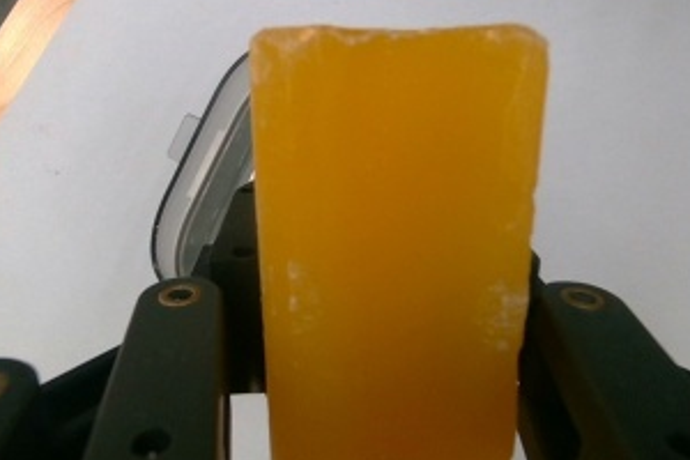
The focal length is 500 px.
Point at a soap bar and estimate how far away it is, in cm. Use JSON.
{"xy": [399, 111], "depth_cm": 6.6}
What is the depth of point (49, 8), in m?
0.34
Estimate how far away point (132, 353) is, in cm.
6.5
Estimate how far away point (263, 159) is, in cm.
6.9
